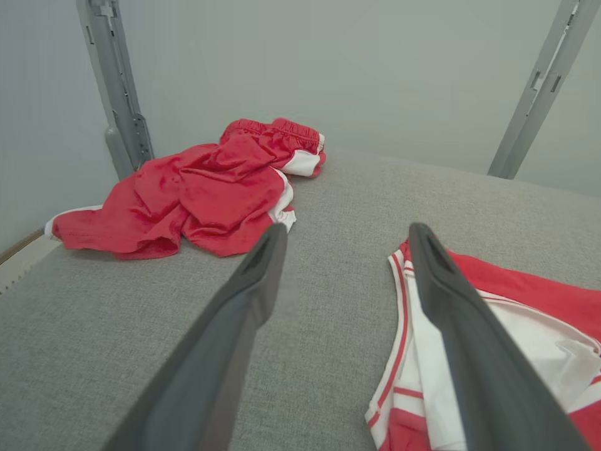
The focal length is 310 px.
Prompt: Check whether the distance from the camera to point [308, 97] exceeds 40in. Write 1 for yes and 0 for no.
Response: 0

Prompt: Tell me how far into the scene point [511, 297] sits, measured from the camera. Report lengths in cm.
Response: 24.0

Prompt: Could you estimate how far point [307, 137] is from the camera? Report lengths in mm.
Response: 394

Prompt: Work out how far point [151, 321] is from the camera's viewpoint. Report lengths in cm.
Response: 24.5

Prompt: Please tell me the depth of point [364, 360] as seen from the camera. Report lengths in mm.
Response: 219

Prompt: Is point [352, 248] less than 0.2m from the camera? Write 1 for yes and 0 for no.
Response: 0

